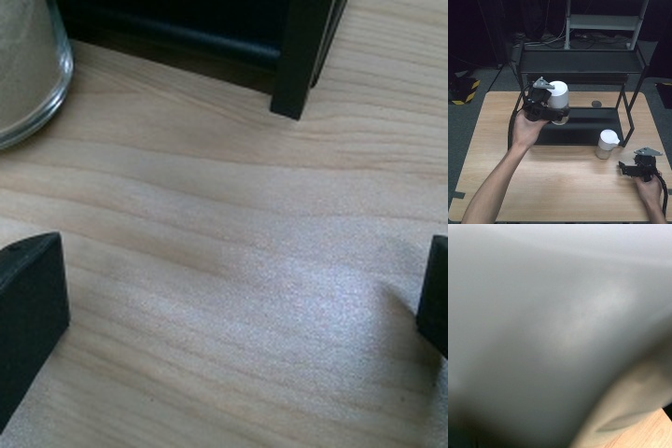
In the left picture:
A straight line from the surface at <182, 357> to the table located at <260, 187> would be 2.7 inches long.
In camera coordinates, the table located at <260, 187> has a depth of 6.2 inches.
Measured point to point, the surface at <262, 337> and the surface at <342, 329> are 1.0 inches apart.
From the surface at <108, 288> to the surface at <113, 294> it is 0.1 inches.
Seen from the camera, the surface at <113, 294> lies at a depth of 5.4 inches.
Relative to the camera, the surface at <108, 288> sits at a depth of 5.4 inches.
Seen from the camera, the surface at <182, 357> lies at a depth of 5.0 inches.
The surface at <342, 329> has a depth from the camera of 5.2 inches.
